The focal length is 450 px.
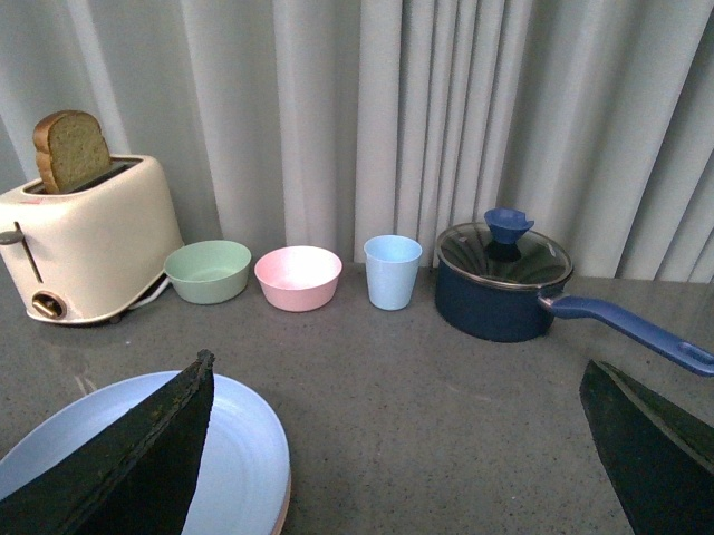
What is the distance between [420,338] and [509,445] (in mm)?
177

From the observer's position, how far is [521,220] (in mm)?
552

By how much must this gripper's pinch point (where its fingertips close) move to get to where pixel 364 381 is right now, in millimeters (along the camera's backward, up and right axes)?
(-386, -97, 0)

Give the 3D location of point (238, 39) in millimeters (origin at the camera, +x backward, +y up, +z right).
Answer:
(-576, 305, -156)

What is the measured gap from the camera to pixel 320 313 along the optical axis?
59.7 cm

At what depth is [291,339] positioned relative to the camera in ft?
1.802

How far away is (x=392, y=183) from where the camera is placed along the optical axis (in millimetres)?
638

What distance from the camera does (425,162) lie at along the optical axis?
24.17 inches

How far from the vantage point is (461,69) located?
0.535 metres

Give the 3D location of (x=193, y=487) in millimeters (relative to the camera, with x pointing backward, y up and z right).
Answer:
(-90, -44, -34)

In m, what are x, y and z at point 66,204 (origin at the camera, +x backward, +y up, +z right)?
(-0.491, 0.077, -0.325)

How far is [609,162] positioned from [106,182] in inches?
26.36

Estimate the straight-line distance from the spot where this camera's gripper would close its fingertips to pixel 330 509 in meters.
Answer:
0.309

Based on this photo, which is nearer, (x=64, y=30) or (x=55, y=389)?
(x=55, y=389)

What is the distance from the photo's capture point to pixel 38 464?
358mm

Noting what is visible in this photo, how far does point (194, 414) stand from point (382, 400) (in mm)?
391

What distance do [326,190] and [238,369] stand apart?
0.293 meters

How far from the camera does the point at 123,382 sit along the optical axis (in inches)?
16.21

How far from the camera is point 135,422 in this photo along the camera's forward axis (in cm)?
7.5

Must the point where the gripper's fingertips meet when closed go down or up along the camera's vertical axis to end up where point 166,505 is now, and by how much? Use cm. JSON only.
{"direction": "down", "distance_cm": 2.0}

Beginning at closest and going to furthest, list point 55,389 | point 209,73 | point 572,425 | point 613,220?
point 572,425 < point 55,389 < point 209,73 < point 613,220

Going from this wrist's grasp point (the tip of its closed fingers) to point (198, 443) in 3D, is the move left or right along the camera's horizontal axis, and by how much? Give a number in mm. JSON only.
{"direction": "left", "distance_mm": 41}

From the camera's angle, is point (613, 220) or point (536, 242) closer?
point (536, 242)

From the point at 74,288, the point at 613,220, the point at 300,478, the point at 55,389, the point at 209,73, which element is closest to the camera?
the point at 300,478

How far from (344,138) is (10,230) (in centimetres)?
41.8

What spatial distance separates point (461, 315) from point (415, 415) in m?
0.162

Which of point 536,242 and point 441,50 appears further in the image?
point 536,242
